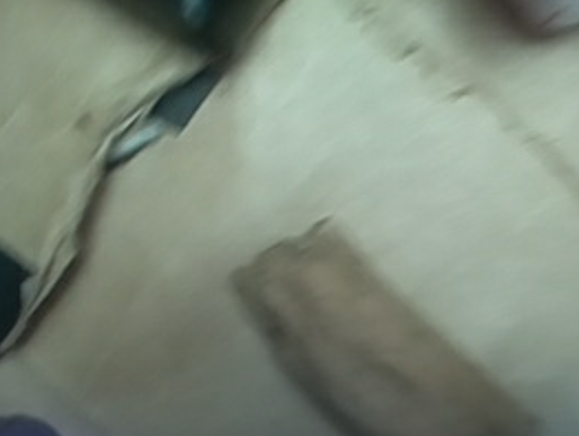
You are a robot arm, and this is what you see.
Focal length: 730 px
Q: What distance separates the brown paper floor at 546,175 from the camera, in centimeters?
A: 13.0 centimeters or so.
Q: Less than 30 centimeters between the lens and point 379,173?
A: Yes.
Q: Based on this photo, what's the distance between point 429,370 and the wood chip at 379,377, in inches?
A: Best guess: 0.4 inches.
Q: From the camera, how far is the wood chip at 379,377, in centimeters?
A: 11.8 centimeters, roughly.
